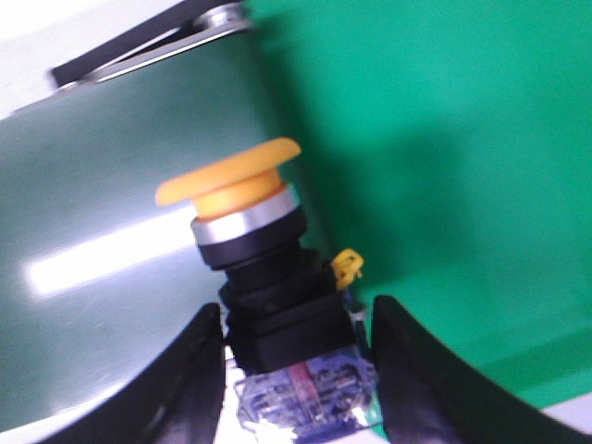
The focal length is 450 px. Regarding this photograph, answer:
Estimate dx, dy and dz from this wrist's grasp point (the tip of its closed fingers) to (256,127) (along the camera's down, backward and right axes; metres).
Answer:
(-0.073, -0.104, -0.021)

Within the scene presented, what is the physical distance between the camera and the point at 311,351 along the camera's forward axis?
4.29 inches

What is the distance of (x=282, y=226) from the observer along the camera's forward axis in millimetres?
106

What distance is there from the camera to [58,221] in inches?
8.84

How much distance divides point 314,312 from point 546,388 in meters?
0.246

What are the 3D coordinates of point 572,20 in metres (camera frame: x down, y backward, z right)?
(-0.115, -0.277, 0.169)

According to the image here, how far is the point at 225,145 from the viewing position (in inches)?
8.71

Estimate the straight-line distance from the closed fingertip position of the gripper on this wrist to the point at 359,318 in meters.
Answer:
0.017

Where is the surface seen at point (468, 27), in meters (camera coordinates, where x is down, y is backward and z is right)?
(-0.113, -0.281, 0.107)

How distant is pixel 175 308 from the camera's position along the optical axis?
8.83 inches

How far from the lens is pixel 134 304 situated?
0.738ft

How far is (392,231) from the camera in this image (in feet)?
0.937

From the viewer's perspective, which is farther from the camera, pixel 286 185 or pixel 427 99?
pixel 427 99

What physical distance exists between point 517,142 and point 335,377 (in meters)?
0.228

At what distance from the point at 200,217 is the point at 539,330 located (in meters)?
0.257

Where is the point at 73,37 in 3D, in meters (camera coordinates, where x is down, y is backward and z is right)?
(-0.110, -0.292, -0.139)

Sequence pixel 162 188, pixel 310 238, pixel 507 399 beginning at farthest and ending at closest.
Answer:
pixel 310 238, pixel 162 188, pixel 507 399

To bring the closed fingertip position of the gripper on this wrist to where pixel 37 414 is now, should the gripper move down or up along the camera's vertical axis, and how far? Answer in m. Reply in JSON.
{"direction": "down", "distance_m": 0.069}

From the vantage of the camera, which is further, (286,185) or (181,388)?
(286,185)

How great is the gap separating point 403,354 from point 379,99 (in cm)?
22.3

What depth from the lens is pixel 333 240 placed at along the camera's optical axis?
231 millimetres

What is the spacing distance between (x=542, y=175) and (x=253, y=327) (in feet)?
0.796

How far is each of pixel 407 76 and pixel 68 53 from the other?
0.701ft

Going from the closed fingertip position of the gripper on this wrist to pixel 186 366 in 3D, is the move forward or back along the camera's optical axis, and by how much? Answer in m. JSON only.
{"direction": "back", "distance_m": 0.034}

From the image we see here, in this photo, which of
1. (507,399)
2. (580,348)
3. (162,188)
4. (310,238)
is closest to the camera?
(507,399)

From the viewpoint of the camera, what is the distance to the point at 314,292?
110 mm

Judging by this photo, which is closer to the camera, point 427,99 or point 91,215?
point 91,215
